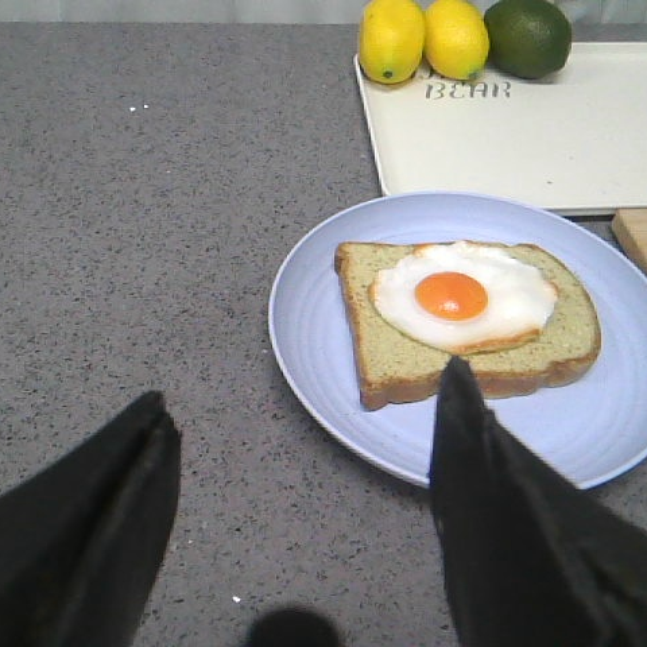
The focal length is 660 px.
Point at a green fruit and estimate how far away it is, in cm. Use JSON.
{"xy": [527, 30], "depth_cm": 59.1}
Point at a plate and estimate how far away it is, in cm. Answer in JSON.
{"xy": [593, 427], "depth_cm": 34.7}
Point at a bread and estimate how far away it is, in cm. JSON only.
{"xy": [399, 370], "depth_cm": 34.8}
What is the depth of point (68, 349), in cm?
38.6
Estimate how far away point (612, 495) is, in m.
0.33
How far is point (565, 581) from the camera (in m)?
0.07
